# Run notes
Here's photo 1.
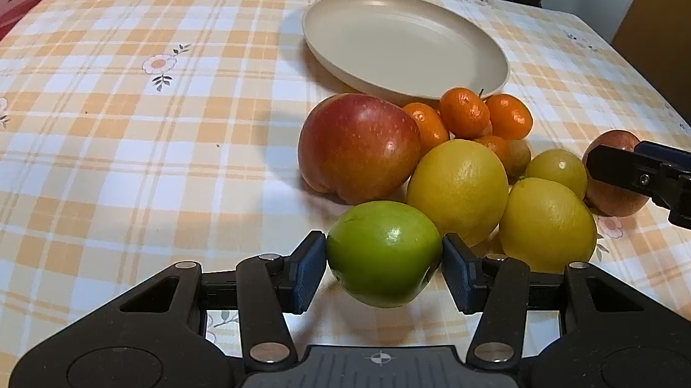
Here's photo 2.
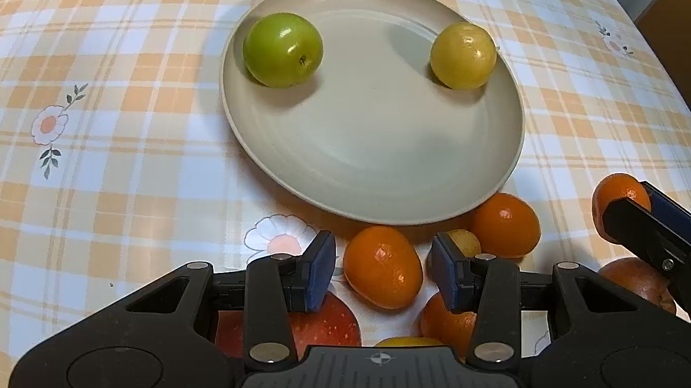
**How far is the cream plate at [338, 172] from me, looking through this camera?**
~21.5 cm.

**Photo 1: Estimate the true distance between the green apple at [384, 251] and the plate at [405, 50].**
~26.7 cm.

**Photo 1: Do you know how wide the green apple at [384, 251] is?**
~4.1 cm.

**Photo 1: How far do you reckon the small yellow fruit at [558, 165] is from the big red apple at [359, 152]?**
~13.2 cm.

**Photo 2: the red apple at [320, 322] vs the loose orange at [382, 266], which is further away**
The loose orange.

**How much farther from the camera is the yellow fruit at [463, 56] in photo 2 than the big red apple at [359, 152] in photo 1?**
5.2 cm.

